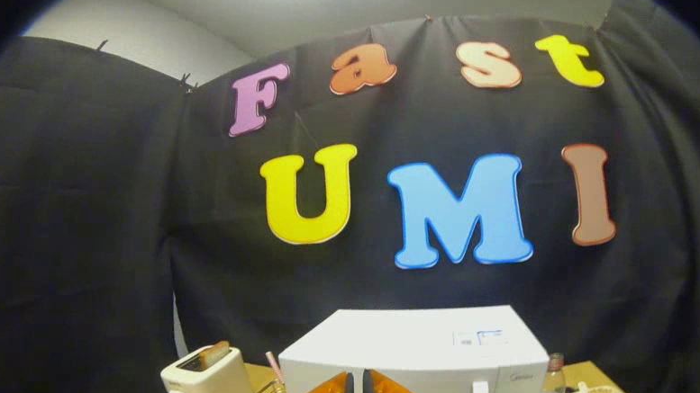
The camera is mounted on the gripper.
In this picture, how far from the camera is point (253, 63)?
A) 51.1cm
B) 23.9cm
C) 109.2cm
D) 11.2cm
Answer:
C
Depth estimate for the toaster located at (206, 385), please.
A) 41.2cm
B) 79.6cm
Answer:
A
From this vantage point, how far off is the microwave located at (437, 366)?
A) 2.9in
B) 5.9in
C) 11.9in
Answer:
C
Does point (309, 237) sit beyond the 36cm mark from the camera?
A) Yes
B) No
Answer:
A
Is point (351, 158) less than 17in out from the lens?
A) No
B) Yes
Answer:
A
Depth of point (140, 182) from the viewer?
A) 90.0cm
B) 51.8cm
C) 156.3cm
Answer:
A
